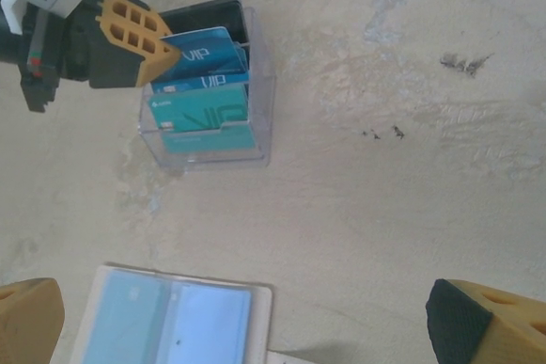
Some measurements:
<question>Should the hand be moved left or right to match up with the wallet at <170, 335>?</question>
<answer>left</answer>
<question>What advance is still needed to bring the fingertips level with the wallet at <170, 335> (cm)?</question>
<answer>12.0 centimeters</answer>
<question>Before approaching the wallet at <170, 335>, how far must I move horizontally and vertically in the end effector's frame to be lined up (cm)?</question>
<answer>left 5.7 centimeters; down 16.8 centimeters</answer>
